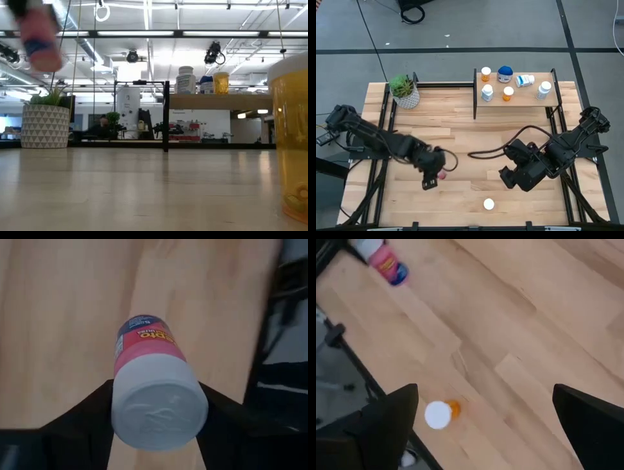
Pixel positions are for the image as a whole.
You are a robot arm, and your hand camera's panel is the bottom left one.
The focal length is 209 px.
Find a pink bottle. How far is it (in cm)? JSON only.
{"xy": [150, 377], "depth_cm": 7.8}
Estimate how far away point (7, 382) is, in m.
0.227
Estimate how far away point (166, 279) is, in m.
0.264
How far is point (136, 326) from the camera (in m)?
0.114
